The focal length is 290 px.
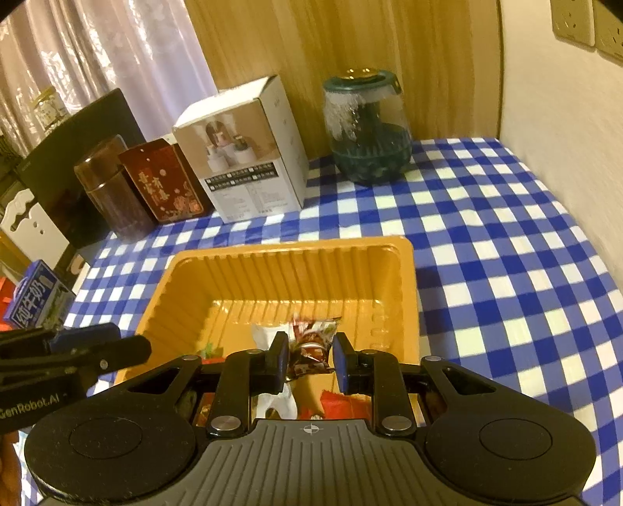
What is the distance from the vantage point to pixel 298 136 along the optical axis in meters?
0.445

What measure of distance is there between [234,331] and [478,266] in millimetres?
287

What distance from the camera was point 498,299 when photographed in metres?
0.259

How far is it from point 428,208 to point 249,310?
0.878 ft

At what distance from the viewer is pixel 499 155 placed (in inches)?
16.20

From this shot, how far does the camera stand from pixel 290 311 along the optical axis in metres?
0.315

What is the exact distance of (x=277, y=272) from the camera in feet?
1.000

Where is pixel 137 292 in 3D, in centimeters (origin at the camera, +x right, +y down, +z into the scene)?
(-27.1, 3.6, 39.7)

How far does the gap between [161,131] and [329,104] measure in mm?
1265

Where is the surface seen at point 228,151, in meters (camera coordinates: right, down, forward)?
(-0.109, -0.156, 0.353)

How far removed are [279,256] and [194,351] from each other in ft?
0.500

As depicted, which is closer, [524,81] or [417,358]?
[417,358]

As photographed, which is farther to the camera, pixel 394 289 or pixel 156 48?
pixel 156 48

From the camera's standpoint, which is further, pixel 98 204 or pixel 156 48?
pixel 156 48

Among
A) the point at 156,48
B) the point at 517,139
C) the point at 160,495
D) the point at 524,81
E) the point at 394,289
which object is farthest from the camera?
the point at 156,48

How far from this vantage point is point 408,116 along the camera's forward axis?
44.6 centimetres

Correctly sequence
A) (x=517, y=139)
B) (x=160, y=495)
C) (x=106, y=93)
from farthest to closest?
(x=106, y=93) > (x=517, y=139) > (x=160, y=495)

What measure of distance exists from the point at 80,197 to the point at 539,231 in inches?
40.37

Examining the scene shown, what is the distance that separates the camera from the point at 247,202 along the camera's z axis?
421mm

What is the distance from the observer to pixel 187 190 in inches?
17.27

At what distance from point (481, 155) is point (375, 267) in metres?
0.343

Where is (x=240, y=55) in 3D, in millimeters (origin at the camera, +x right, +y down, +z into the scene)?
(-112, -338, 360)

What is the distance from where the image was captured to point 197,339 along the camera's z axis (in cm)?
32.1
